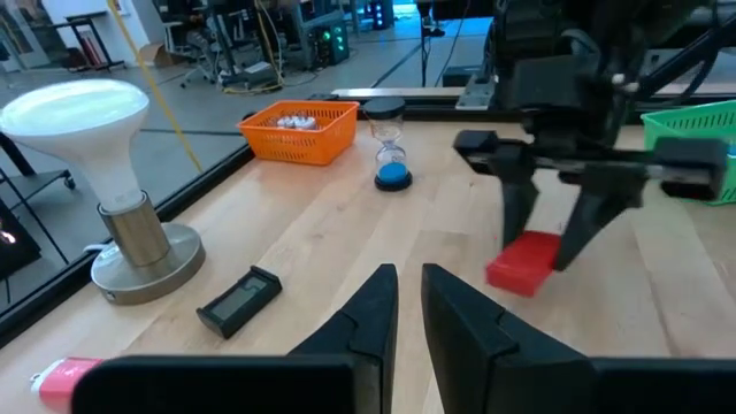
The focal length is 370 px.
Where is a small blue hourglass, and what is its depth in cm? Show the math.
Position in the image: (384, 108)
Edges: (383, 97), (392, 190)
Size in pixels = √((392 - 383)² + (190 - 97)²) = 93 px
Actual size ≈ 10.5 cm
Distance = focal length × actual size / size in pixels = 370 × 10.5 / 93 = 41.8 cm
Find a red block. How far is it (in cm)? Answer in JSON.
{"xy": [520, 269], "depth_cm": 24.8}
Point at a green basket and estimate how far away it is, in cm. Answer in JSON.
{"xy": [704, 121], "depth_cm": 40.2}
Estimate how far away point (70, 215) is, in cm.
220.1
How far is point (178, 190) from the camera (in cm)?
47.1
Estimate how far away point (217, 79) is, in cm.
423.7
